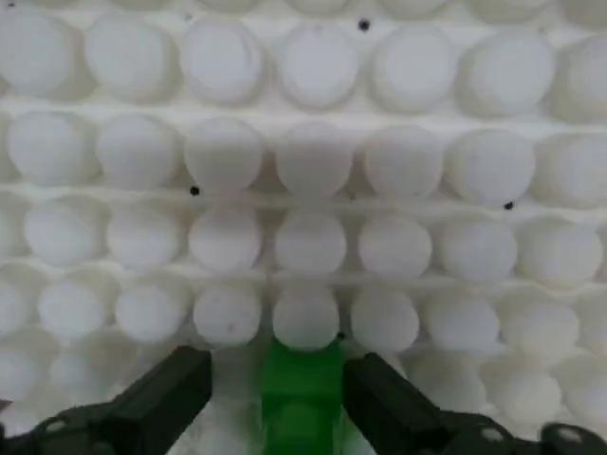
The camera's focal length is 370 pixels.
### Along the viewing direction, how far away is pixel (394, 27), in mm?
127

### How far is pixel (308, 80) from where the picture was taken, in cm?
11.9

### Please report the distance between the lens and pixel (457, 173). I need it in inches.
5.1

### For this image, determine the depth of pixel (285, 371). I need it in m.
0.138

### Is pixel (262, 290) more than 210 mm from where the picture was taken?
nope

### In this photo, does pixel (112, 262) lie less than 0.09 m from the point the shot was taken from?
nope

